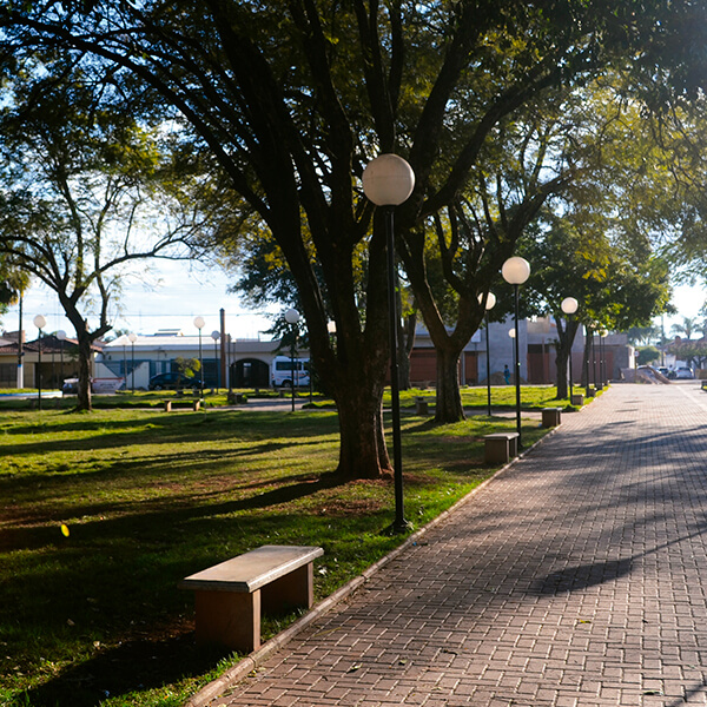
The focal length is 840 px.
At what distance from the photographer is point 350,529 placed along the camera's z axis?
26.9ft

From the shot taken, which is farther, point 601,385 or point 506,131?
point 601,385

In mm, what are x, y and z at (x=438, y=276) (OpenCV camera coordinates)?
(3003, -2713, 29578)

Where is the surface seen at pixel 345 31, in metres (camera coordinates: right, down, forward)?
(-0.12, -4.88, 12.74)

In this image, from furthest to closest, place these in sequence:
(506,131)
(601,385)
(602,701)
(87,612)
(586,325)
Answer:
(601,385) > (586,325) > (506,131) > (87,612) > (602,701)

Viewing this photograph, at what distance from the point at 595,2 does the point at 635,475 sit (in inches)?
270

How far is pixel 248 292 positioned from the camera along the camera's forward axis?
47312 millimetres

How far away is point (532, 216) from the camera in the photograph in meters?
19.7

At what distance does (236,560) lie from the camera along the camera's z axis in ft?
17.0

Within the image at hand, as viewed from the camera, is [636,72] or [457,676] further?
[636,72]

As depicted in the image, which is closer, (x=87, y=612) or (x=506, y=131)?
(x=87, y=612)

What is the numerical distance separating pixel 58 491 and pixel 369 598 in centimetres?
670

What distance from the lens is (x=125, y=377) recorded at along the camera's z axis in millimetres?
60844

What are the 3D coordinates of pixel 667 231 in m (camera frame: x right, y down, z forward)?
(7.51, -2.91, 20.11)

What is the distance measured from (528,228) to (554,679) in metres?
28.7

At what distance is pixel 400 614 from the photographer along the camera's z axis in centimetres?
544

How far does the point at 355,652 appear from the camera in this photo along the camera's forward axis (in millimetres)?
4703

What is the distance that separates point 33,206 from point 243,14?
56.5 ft

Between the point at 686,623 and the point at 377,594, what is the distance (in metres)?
2.04

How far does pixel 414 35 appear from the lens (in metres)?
13.9

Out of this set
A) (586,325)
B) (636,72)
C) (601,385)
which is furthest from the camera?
(601,385)

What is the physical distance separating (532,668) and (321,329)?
7.53 m

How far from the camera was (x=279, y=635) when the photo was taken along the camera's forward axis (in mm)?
4895
